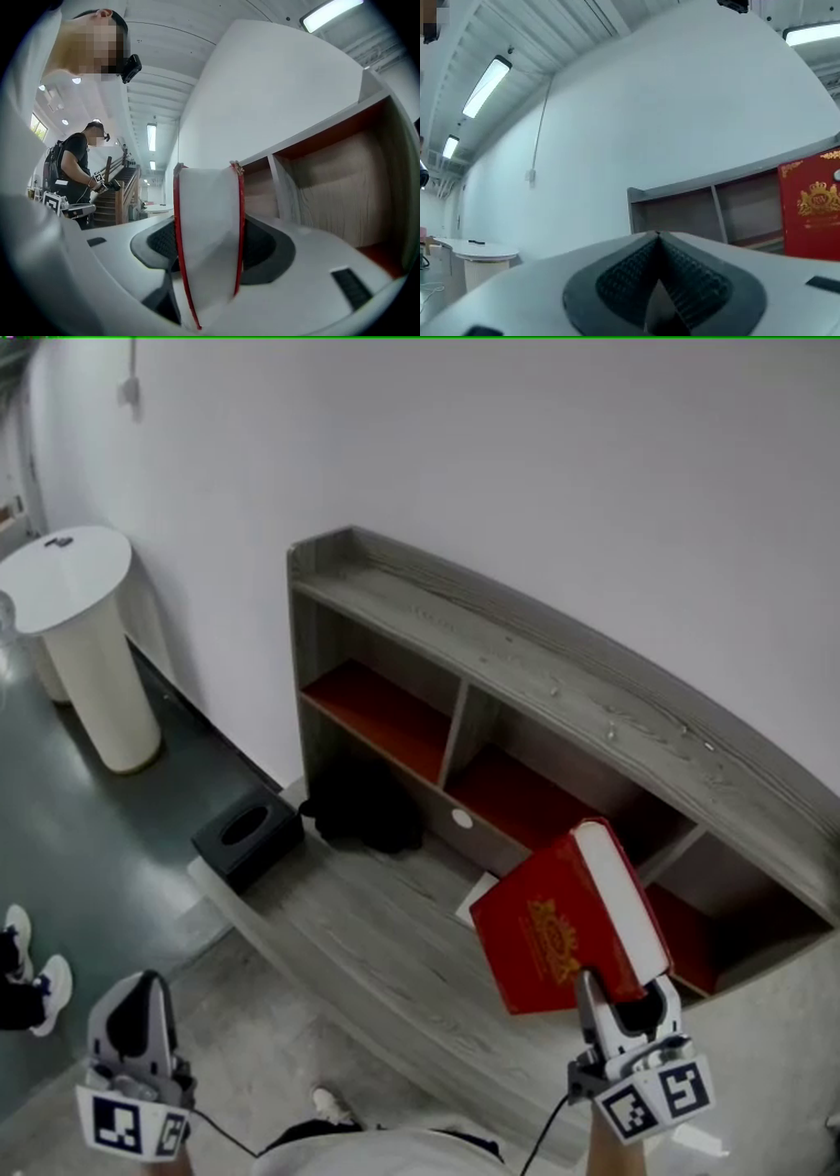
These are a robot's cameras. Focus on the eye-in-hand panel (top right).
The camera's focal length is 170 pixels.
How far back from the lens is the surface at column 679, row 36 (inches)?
36.4in

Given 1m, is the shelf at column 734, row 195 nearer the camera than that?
yes

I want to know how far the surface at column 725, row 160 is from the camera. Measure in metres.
0.612m

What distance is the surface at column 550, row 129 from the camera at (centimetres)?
141.4cm

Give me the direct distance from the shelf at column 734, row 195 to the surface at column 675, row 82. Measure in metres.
0.676m

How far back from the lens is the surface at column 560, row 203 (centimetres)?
108.5cm

